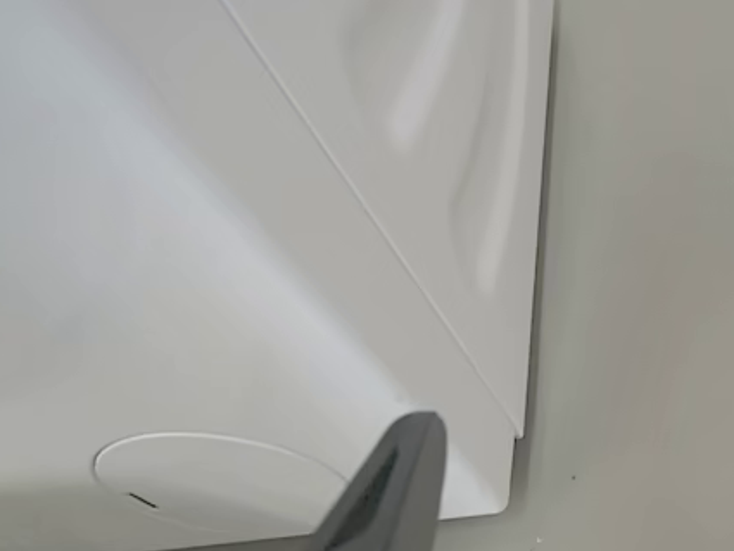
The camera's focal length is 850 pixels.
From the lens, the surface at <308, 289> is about 26 cm away.
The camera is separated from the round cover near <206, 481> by 38 cm.
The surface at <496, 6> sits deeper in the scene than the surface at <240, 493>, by 9 cm.
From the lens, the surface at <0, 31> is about 20 cm away.
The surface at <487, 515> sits 40 cm from the camera.
